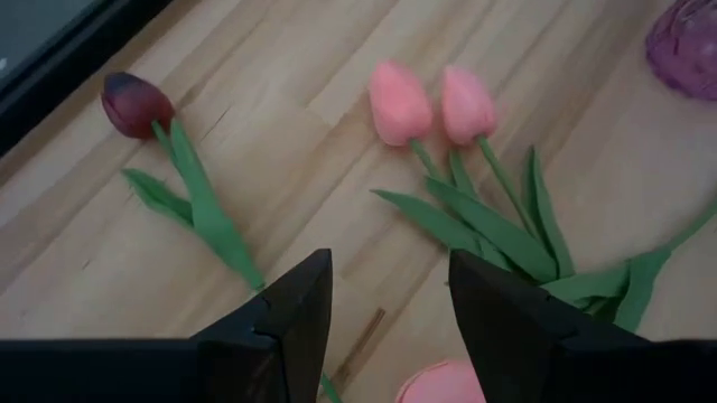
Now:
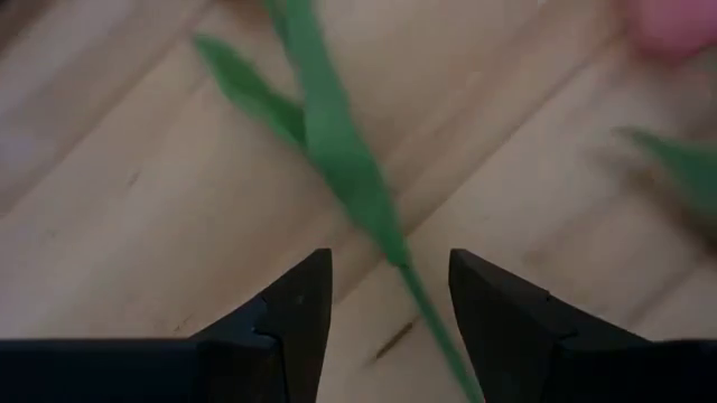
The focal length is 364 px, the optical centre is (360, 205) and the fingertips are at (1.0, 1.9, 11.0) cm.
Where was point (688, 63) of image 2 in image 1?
[410, 149]
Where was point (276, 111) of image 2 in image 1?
[177, 210]
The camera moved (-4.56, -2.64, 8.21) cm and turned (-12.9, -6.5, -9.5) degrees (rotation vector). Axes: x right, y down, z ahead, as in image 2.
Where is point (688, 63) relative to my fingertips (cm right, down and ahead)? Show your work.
Same point in image 1: (410, 149)
Lens distortion: small
Without the rotation = (410, 149) rotated by (12.9, 6.5, 9.5) degrees = (474, 72)
Disparity in x = 474 − 688 = -214 px
Pixels from centre = 474 − 360 = 114 px
Depth = (focal length × move right − pixels from centre × move ahead) ÷ disparity = (364 × (-4.56) − 114 × 8.21) ÷ (-214) = (-1659.84 − 935.94) ÷ (-214) = -2595.78 ÷ (-214) = 12.1 cm
Right of the camera = (x − centre x) × depth ÷ focal length = (688 − 360) × 12.1 ÷ 364 = 10.9 cm
Down from the camera = (y − centre y) × depth ÷ focal length = (63 − 205) × 12.1 ÷ 364 = -4.7 cm
Offset = (right, down, depth) − fingertips = (10.9, -4.7, 12.1) − (1.0, 1.9, 11.0) = (9.9, -6.6, 1.1) cm
If I closed now, would that point be between the fingertips? no
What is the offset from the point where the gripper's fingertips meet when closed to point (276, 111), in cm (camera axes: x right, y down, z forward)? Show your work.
Same point in image 1: (177, 210)
Lens distortion: small
Without the rotation = (177, 210) rotated by (12.9, 6.5, 9.5) degrees = (230, 102)
Disparity in x = 230 − 276 = -46 px
Pixels from centre = 230 − 360 = -130 px
Depth = (focal length × move right − pixels from centre × move ahead) ÷ disparity = (364 × (-4.56) − (-130) × 8.21) ÷ (-46) = (-1659.84 − (-1067.3)) ÷ (-46) = -592.54 ÷ (-46) = 12.9 cm
Right of the camera = (x − centre x) × depth ÷ focal length = (276 − 360) × 12.9 ÷ 364 = -3.0 cm
Down from the camera = (y − centre y) × depth ÷ focal length = (111 − 205) × 12.9 ÷ 364 = -3.3 cm
Offset = (right, down, depth) − fingertips = (-3.0, -3.3, 12.9) − (1.0, 1.9, 11.0) = (-4.0, -5.2, 1.9) cm
If I closed now, would that point be between the fingertips? no
